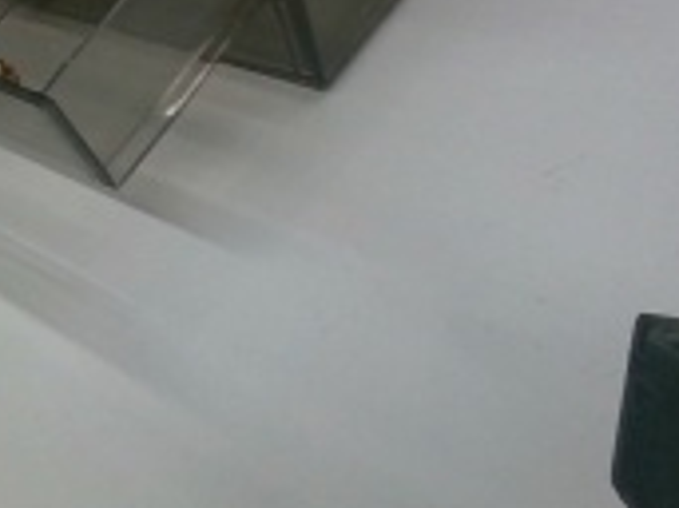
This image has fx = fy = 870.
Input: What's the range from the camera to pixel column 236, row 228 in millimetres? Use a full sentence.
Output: In this image, the depth of pixel column 236, row 228 is roughly 221mm.
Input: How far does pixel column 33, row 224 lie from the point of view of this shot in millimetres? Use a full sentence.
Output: The distance between the camera and pixel column 33, row 224 comes out to 239mm.
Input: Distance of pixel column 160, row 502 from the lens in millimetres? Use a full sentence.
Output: Along the camera's viewing axis, pixel column 160, row 502 is 178mm out.
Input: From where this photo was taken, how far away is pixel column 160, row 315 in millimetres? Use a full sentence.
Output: Along the camera's viewing axis, pixel column 160, row 315 is 209mm out.
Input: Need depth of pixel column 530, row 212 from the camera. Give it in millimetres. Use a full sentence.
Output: Pixel column 530, row 212 has a depth from the camera of 205mm.
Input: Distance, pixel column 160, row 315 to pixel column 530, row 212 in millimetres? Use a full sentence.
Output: Pixel column 160, row 315 and pixel column 530, row 212 sit about 90mm from each other.
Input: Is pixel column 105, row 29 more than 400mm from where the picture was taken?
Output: no
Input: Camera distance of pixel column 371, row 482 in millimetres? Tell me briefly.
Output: The depth at pixel column 371, row 482 is 172mm.
